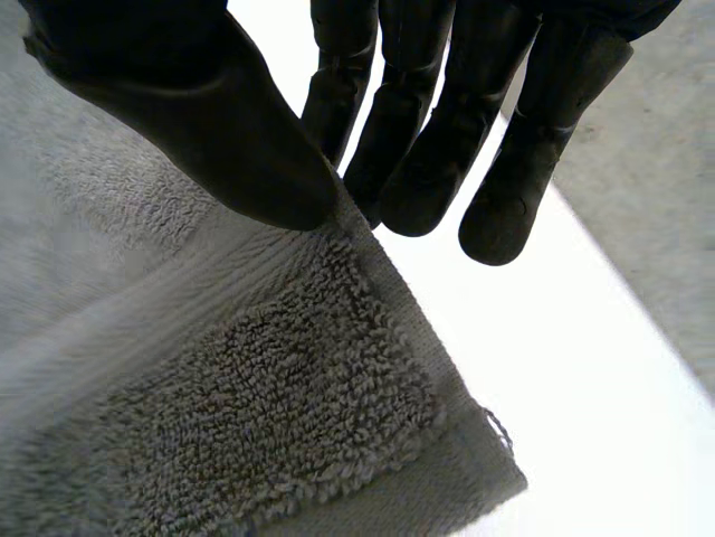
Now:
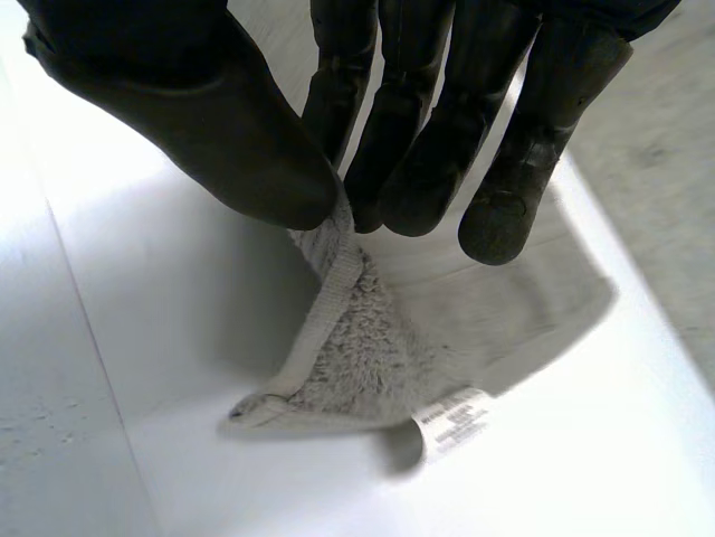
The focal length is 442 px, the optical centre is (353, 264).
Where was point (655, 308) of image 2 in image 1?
[602, 258]
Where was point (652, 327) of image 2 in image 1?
[597, 274]
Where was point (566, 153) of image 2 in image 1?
hidden
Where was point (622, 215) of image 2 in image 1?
[569, 184]
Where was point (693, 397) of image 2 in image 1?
[633, 327]
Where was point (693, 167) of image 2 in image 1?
[616, 138]
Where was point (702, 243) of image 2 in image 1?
[632, 200]
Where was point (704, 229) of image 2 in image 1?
[631, 189]
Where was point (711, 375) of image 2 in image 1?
[653, 307]
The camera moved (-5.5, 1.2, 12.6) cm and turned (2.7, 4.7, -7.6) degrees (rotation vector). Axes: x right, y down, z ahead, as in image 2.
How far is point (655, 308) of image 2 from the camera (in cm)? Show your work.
In image 1: (602, 258)
Lens distortion: small
Without the rotation = (602, 258) rotated by (-2.7, -4.7, 7.6) degrees = (554, 308)
Shift in x = 554 - 655 = -101 px
Pixels from centre = 554 - 353 = 201 px
Depth = (focal length * move right - pixels from centre * move ahead) / shift = (442 * (-5.5) - 201 * 12.6) / (-101) = (-2431 - 2532.6) / (-101) = -4963.6 / (-101) = 49.1 cm
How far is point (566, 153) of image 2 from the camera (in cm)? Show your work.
In image 1: hidden, so can't triangulate
Depth by eye ≈ 53.5 cm
